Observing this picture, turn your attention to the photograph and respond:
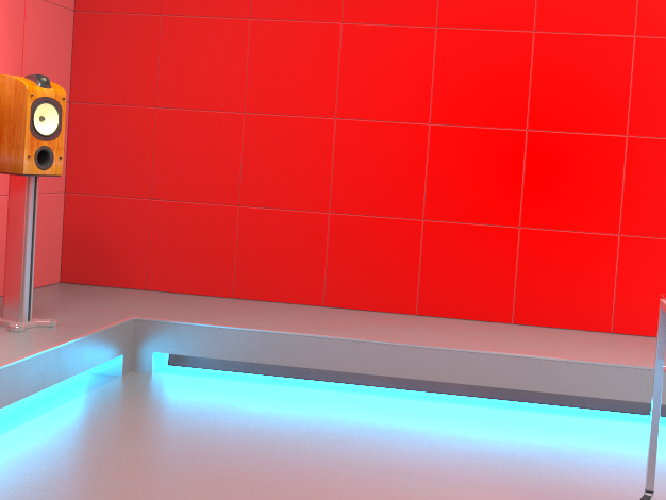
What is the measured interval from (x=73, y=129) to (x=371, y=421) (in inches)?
99.7

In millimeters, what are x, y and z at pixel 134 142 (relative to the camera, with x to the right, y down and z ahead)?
(-1080, -591, 5192)

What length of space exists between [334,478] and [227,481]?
35 cm

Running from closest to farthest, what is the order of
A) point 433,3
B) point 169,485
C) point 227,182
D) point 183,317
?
point 169,485 < point 183,317 < point 433,3 < point 227,182

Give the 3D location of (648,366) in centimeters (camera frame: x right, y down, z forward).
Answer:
(133, 49, 395)

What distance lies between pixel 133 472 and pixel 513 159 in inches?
101

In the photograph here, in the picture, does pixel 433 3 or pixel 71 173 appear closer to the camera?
pixel 433 3

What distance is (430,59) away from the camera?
482cm

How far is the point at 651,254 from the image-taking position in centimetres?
466

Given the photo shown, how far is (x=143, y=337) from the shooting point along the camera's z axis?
14.5 ft

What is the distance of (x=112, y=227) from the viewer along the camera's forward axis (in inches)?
207

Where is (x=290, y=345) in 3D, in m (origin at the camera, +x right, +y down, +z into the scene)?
(-0.19, 0.42, 4.26)

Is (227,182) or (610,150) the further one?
(227,182)

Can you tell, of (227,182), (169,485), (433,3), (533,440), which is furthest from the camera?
(227,182)

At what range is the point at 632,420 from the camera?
4.04 m

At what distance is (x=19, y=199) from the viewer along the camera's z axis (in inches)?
158

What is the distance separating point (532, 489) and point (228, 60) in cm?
291

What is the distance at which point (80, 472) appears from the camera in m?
3.07

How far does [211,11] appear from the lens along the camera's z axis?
5.04m

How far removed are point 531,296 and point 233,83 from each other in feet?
6.34

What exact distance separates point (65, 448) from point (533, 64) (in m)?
2.88

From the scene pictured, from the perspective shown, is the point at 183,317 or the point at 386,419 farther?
the point at 183,317

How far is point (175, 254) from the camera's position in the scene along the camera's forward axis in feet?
17.0
